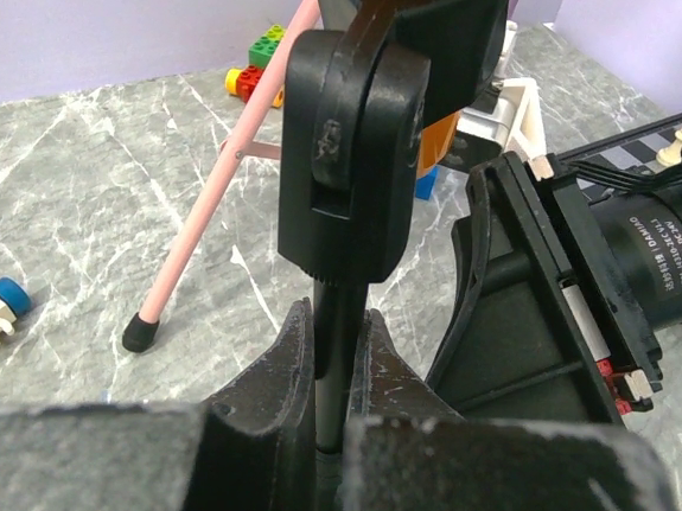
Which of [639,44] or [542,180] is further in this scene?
[639,44]

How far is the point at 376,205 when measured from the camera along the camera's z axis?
0.09m

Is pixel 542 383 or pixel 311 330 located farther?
pixel 542 383

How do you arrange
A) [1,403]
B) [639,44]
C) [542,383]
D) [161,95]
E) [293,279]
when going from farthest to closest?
[639,44]
[161,95]
[293,279]
[1,403]
[542,383]

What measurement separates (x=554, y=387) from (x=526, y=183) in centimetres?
7.1

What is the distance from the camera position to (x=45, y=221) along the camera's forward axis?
1.436 ft

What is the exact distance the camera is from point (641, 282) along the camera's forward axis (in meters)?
0.18

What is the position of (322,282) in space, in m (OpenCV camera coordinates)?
(-0.004, 0.005, 0.103)

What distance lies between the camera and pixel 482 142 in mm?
229

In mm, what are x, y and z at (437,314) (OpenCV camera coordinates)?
(78, 48, 411)

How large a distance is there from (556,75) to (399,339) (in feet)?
1.65

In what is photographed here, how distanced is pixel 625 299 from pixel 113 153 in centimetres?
47.2

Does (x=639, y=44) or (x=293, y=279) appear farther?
(x=639, y=44)

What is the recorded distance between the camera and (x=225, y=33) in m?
0.59

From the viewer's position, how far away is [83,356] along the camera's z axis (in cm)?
36.2

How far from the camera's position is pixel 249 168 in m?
0.51

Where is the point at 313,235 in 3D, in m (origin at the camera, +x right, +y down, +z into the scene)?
(-0.005, -0.004, 0.092)

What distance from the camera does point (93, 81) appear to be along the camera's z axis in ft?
1.85

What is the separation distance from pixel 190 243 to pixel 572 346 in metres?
0.25

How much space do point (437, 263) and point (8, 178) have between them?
38.7cm

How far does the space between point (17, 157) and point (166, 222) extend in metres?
0.17

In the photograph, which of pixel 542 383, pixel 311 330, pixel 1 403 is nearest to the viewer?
pixel 311 330

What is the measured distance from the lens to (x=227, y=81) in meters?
0.57
